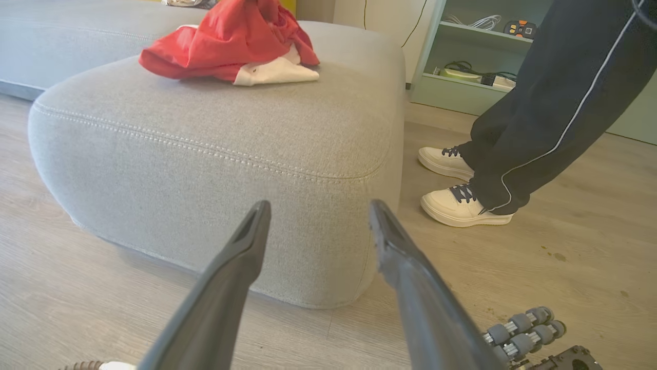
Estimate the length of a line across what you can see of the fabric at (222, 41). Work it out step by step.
Actual size ~ 21.9 cm
Opposite edges: (139, 59), (299, 26)
Size in the image = sqrt((299 - 139)**2 + (59 - 26)**2) = 163 px
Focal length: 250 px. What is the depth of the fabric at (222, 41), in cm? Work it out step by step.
Depth = focal length * actual size / size in the image = 250 * 21.9 / 163 = 33.6 cm
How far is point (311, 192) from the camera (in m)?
0.27
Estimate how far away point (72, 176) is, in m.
0.33
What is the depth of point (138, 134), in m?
0.29
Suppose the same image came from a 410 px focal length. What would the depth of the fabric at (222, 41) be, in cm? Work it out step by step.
Depth = focal length * actual size / size in the image = 410 * 21.9 / 163 = 55.1 cm
